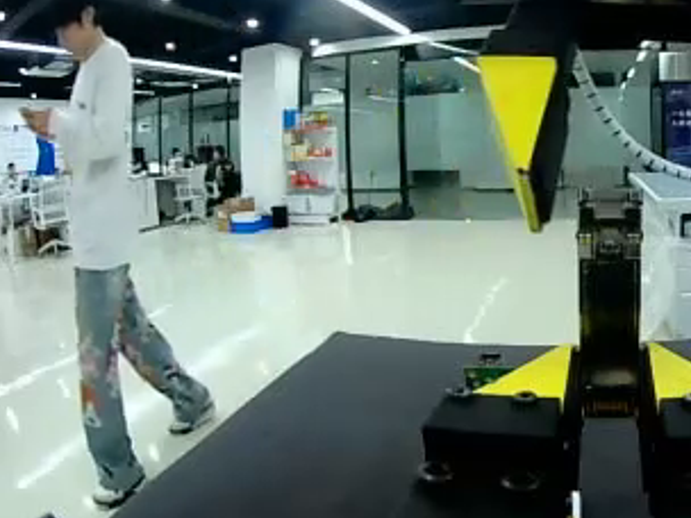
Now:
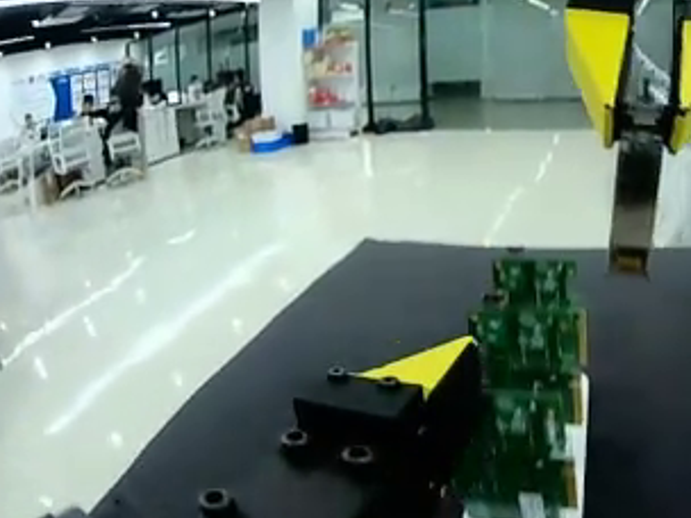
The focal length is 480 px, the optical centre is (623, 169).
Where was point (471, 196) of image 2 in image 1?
[451, 286]
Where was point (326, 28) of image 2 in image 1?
[306, 110]
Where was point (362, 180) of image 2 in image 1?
[342, 267]
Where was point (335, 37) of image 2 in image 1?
[315, 120]
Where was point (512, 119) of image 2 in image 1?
[492, 209]
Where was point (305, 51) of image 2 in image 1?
[285, 132]
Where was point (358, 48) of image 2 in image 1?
[337, 133]
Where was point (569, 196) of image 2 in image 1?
[551, 286]
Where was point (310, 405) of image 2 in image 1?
on the gripper
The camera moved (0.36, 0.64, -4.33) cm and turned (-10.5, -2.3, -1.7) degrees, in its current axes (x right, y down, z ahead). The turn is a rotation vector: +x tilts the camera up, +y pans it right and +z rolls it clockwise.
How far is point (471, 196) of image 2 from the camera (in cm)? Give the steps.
Same point in image 1: (451, 286)
Lens distortion: too large to triangulate
Estimated depth ≈ 344.1 cm
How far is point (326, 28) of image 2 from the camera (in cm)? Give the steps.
Same point in image 1: (306, 110)
Lens distortion: too large to triangulate
Estimated depth ≈ 527.3 cm
